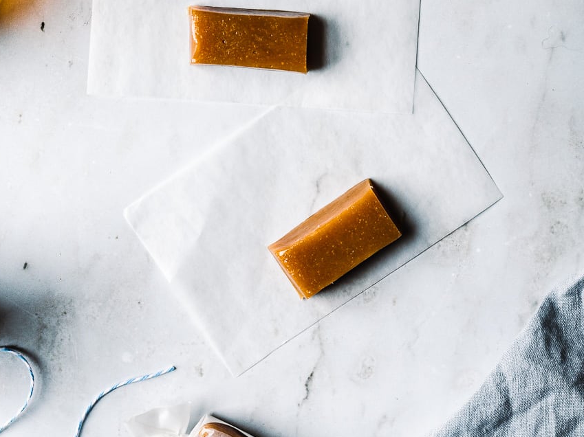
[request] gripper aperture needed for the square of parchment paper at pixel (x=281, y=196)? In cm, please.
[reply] 7.3 cm.
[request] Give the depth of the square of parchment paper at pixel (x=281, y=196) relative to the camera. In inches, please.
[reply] 15.2 in.
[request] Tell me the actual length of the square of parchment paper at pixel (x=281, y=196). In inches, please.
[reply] 4.6 in.
